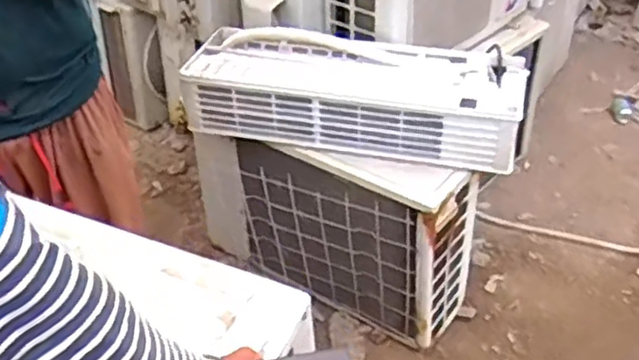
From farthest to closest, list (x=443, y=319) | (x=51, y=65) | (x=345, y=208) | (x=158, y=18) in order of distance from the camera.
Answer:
(x=158, y=18) > (x=443, y=319) > (x=345, y=208) > (x=51, y=65)

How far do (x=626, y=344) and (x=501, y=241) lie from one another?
19.29 inches

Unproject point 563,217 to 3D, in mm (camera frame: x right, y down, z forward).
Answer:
(822, 126, 2337)

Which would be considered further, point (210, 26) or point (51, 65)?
point (210, 26)

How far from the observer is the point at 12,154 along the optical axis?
1.390 meters

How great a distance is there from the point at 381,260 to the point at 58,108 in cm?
85.8

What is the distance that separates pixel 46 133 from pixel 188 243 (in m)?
1.016

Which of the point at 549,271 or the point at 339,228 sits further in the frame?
the point at 549,271

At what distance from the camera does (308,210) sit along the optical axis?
5.896 feet

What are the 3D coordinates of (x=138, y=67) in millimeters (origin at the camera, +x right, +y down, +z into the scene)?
(-724, -452, 2800)

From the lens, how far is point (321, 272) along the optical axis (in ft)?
6.467

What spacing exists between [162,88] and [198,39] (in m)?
0.543

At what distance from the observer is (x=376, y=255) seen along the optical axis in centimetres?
178.9

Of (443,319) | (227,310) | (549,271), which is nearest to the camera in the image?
(227,310)

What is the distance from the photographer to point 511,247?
2.239 metres

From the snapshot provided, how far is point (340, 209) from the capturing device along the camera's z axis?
68.25 inches

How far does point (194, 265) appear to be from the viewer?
958 mm

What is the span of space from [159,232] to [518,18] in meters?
1.424

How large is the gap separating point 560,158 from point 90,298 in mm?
2316

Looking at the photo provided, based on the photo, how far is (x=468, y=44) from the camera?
211.2 cm

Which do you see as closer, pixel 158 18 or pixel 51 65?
pixel 51 65

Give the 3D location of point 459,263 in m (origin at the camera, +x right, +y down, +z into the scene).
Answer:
(0.384, 0.229, 1.903)

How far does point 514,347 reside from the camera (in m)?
1.957
